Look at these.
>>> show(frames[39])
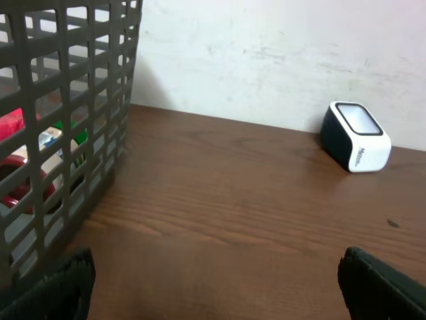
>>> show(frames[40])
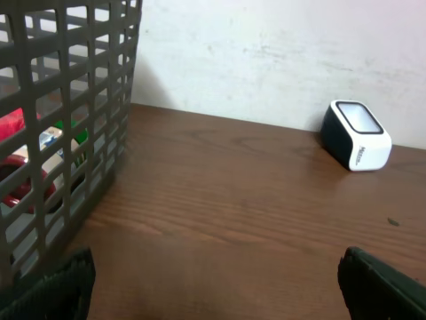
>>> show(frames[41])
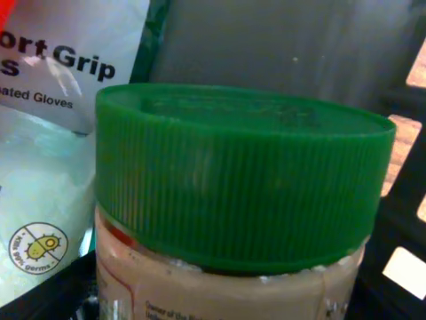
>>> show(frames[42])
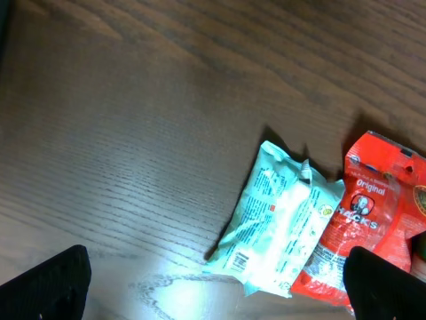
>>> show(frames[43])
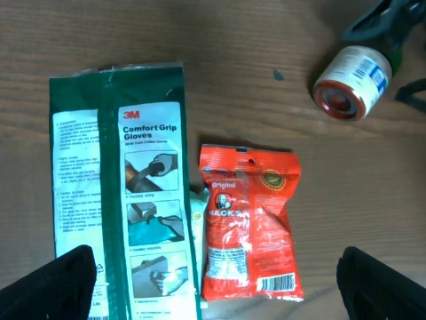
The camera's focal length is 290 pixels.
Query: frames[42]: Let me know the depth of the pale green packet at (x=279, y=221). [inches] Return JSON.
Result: {"value_in": 9.5}
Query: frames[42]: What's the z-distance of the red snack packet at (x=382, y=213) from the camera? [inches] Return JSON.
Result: {"value_in": 9.1}
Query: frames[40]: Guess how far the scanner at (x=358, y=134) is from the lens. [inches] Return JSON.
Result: {"value_in": 18.9}
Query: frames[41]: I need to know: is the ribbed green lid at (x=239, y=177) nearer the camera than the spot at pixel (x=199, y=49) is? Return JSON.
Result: {"value": true}
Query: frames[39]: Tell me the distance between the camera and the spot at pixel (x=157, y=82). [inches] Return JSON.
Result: {"value_in": 23.2}
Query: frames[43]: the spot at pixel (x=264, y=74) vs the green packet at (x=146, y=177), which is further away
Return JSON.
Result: {"value": "spot at pixel (x=264, y=74)"}
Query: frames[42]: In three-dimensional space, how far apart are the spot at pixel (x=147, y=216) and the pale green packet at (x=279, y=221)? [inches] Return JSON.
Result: {"value_in": 4.6}
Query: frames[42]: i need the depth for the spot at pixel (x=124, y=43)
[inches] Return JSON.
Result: {"value_in": 9.3}
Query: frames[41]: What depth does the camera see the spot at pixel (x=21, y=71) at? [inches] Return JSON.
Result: {"value_in": 3.1}
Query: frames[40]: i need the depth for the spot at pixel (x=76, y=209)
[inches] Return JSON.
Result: {"value_in": 11.2}
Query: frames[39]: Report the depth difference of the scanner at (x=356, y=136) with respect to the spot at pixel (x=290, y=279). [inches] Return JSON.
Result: {"value_in": 7.3}
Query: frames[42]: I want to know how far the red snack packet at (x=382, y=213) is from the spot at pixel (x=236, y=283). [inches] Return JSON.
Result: {"value_in": 5.8}
